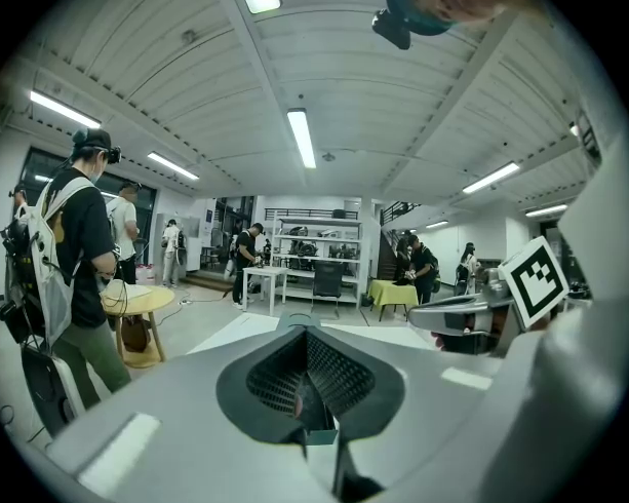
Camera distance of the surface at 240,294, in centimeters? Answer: 261.2
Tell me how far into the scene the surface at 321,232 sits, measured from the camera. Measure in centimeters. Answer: 340.7
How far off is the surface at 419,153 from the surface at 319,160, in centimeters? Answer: 176.4
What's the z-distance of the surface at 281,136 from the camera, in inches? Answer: 82.8
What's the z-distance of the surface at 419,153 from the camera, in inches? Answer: 75.4
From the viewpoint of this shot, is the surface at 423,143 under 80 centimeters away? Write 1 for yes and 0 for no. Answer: 0
